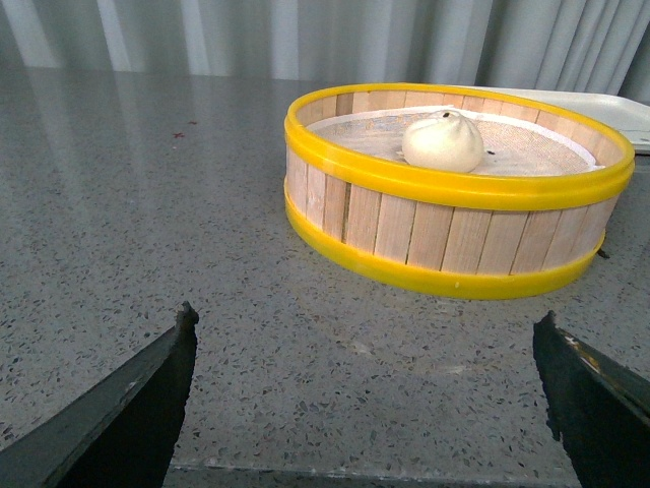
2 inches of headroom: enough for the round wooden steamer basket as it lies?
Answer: No
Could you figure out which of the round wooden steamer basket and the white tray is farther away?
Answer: The white tray
